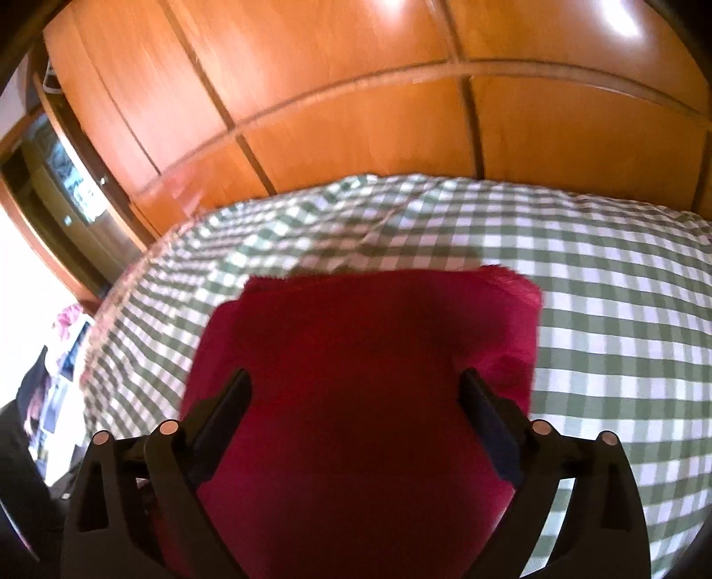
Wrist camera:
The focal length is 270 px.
Give me the depth of the spot at pixel column 141, row 327.
A. 0.748 m
B. 0.171 m
C. 0.082 m
D. 0.358 m
Answer:
D.
Give me the depth of the spot at pixel column 142, row 192.
A. 0.318 m
B. 0.687 m
Answer:
B.
Give me the depth of the spot at pixel column 544, row 387.
A. 0.138 m
B. 0.287 m
Answer:
A.
Give me the depth of the spot at pixel column 175, row 383.
A. 0.263 m
B. 0.574 m
Answer:
A.
Give me the depth of the spot at pixel column 234, row 334.
A. 0.200 m
B. 0.301 m
Answer:
A.
Give me the depth of the spot at pixel column 327, row 192.
A. 0.386 m
B. 0.651 m
Answer:
A.
Please report the distance between the lens and the spot at pixel column 269, row 153.
A. 0.452 m
B. 0.901 m
Answer:
A.
how far the spot at pixel column 142, row 192 from the spot at pixel column 175, row 383
A. 0.811 m
B. 0.467 m
C. 0.268 m
Answer:
A.
